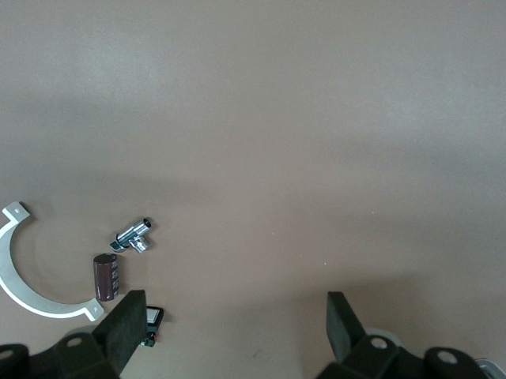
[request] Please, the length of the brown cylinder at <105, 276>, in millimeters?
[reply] At its longest, the brown cylinder at <105, 276> measures roughly 67 millimeters.
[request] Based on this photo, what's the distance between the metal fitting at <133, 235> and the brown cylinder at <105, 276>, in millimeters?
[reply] The metal fitting at <133, 235> and the brown cylinder at <105, 276> sit about 74 millimeters from each other.
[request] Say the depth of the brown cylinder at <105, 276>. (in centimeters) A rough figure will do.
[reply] The z-distance from the camera to the brown cylinder at <105, 276> is 42 centimeters.
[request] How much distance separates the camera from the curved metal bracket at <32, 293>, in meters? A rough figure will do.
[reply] From the viewpoint of this photo, the curved metal bracket at <32, 293> is 0.46 meters away.
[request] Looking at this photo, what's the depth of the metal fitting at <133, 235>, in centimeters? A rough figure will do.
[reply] In camera coordinates, the metal fitting at <133, 235> has a depth of 41 centimeters.
